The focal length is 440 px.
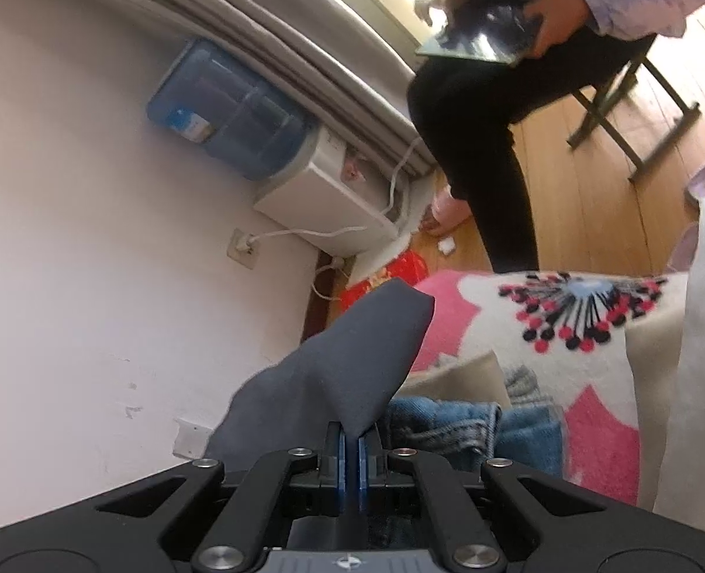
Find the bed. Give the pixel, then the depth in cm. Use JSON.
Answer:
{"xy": [596, 452], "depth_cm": 21.3}

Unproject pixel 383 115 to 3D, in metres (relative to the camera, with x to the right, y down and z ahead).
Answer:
(0.077, -0.431, 1.040)

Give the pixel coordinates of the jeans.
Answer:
(470, 432)

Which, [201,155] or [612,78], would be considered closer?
[612,78]

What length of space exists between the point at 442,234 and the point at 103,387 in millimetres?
853

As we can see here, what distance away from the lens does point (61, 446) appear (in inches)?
26.76

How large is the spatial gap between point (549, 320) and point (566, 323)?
1.2cm

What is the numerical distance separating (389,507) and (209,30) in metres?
1.01

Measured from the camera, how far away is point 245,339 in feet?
3.46

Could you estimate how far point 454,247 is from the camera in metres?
1.02

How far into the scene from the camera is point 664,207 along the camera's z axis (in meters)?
0.68

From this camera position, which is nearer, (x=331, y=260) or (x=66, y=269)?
(x=66, y=269)

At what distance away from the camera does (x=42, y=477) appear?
632 mm

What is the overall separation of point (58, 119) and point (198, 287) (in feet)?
1.77

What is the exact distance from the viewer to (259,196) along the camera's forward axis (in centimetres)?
110.7

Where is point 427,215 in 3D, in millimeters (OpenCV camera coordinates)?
(187, -180, 1079)

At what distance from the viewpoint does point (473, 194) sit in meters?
0.66

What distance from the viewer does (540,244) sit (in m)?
0.86

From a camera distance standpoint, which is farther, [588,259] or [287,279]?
[287,279]
